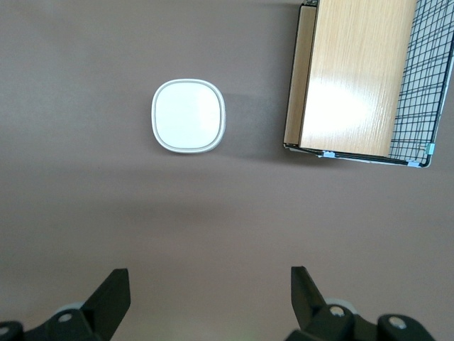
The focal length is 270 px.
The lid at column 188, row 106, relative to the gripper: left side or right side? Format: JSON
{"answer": "left"}
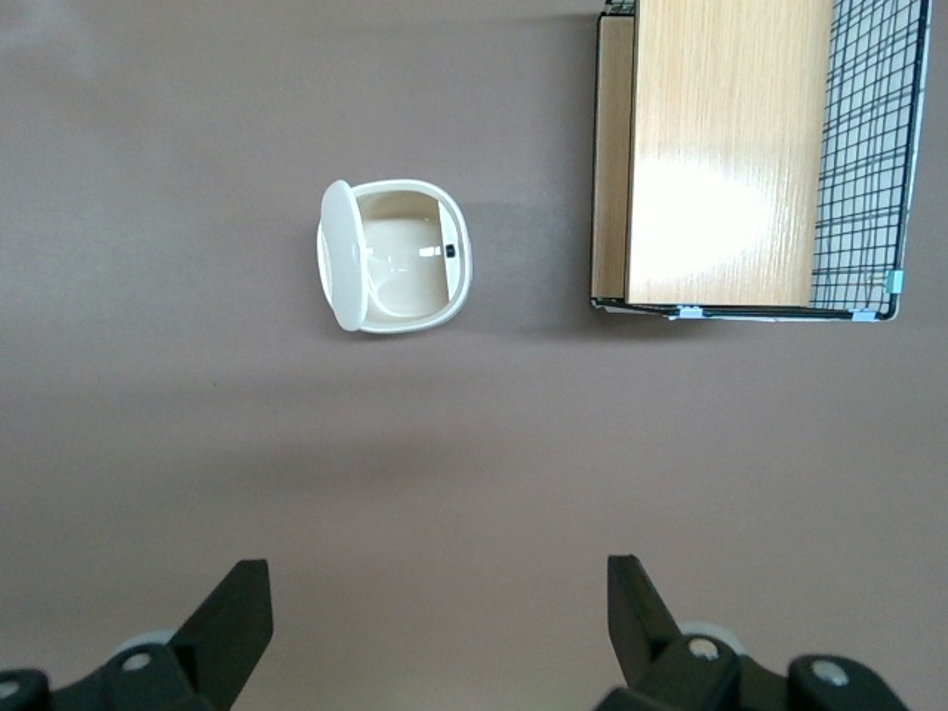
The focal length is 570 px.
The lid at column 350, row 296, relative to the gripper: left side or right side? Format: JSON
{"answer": "left"}
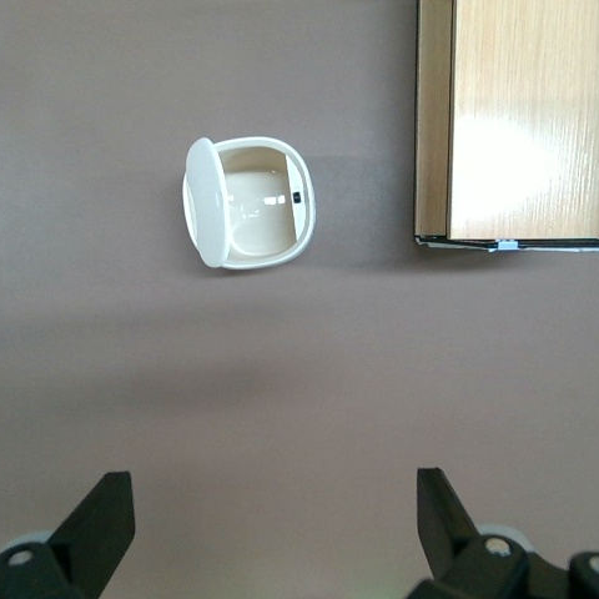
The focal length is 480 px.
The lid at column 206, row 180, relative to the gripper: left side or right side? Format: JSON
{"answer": "left"}
